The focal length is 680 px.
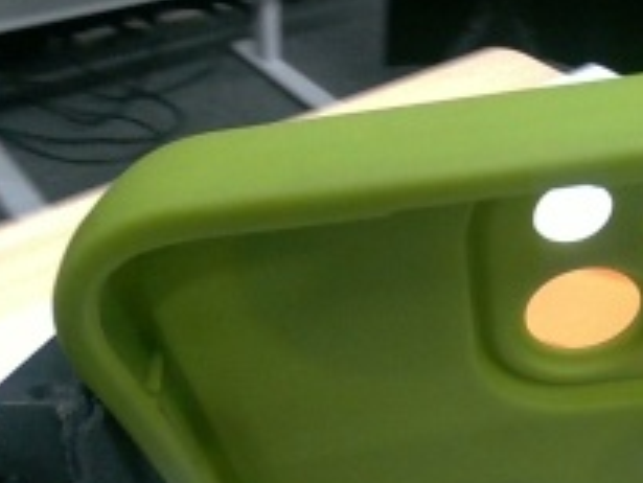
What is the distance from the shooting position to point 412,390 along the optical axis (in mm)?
78

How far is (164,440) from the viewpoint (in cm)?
7.3

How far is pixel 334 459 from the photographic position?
0.278 ft

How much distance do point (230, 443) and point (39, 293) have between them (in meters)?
0.313

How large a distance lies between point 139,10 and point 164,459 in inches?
83.98

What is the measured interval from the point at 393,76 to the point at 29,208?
38.61 inches

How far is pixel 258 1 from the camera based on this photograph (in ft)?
5.805

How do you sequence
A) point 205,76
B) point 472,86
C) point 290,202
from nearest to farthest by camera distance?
point 290,202, point 472,86, point 205,76

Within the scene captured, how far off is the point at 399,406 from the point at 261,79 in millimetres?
1850

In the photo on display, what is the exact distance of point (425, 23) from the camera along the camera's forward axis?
1558 mm

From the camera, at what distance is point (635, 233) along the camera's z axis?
68 mm

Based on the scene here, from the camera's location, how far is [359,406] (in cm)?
8.0

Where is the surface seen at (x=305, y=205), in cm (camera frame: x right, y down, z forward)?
(-0.1, -0.3, 5.6)

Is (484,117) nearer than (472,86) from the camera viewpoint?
Yes

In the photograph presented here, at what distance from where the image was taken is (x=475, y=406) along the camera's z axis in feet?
0.259

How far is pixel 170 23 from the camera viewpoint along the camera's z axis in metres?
2.078

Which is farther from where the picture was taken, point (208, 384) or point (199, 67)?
point (199, 67)

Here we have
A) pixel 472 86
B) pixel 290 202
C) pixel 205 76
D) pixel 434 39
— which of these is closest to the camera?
pixel 290 202

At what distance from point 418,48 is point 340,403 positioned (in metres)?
1.614

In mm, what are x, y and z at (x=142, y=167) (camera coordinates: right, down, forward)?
(-16, -7, 65)

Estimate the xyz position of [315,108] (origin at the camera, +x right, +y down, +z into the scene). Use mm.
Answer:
(-9, -336, 1751)

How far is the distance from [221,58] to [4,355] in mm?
1711

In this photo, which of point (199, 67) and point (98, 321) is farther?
point (199, 67)
